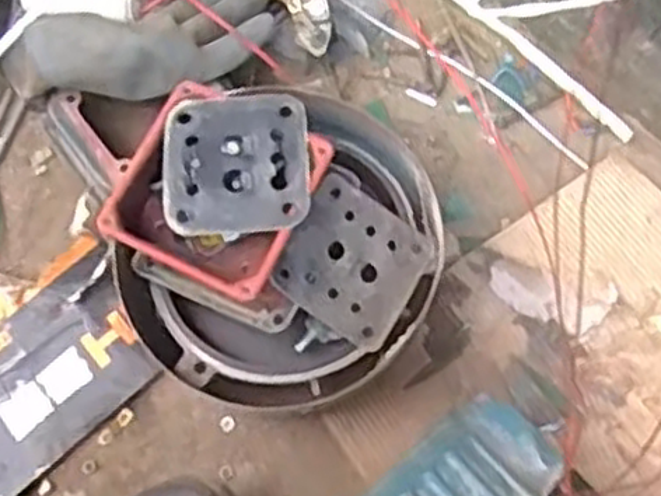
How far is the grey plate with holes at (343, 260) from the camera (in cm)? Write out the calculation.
Opposite edges: (392, 210), (319, 334)
Actual span ≈ 8.4 cm
Span in pixels = sqrt((392 - 319)^2 + (334 - 210)^2) = 144 px
Focal length ≈ 950 px
Distance = focal length * actual span / span in pixels = 950 * 8.4 / 144 = 55.4 cm
